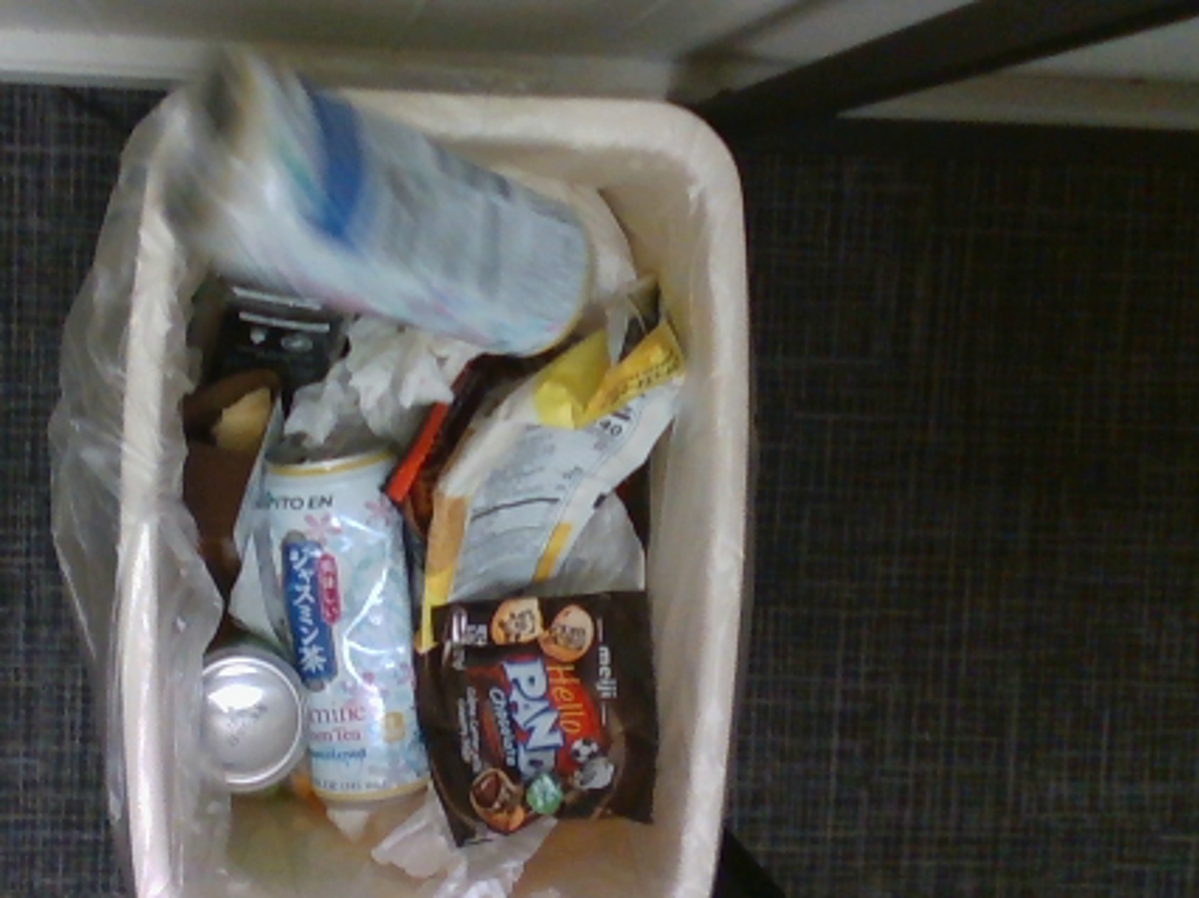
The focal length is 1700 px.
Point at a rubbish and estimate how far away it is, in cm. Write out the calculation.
Pixel: (536, 716)
Endpoints: (421, 726), (654, 708)
Apparent span = sqrt((654 - 421)^2 + (726 - 708)^2) = 234 px
True span ≈ 9.3 cm
Depth = focal length * true span / apparent span = 1700 * 9.3 / 234 = 67.6 cm
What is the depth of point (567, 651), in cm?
68.0
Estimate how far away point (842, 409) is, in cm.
102.6
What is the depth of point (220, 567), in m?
0.683
